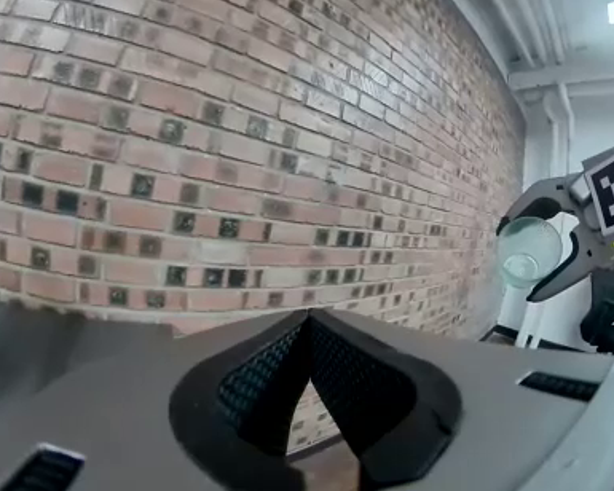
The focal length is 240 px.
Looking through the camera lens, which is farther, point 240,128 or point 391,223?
point 391,223

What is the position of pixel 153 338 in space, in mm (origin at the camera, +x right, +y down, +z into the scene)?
(-305, 202, 450)

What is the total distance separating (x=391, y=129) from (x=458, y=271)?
973 mm

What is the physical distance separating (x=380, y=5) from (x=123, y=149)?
0.925 m

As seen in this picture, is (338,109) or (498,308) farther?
(498,308)

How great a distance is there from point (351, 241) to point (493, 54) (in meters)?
1.890

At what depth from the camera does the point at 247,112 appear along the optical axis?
1.548 ft

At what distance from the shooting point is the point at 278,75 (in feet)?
1.564

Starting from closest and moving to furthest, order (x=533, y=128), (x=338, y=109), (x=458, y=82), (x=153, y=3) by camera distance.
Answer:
1. (x=153, y=3)
2. (x=338, y=109)
3. (x=458, y=82)
4. (x=533, y=128)

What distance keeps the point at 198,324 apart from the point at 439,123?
3.717 feet

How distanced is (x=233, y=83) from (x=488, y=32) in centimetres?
202.9

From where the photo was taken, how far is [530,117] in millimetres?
1808

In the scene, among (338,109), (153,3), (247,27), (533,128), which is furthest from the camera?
(533,128)

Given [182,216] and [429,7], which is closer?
[182,216]

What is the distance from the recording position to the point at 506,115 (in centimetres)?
140.1

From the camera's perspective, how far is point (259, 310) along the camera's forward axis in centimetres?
63.0

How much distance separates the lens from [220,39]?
0.384m

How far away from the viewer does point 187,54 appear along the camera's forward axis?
365mm

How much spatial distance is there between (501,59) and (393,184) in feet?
6.080

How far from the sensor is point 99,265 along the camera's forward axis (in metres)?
0.409

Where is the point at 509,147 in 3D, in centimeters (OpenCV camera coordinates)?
(170.3, -72.4, 152.3)

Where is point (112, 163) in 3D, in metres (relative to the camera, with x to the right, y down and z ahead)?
(-0.373, -0.136, 0.369)

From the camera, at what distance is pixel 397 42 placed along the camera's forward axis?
63.9cm
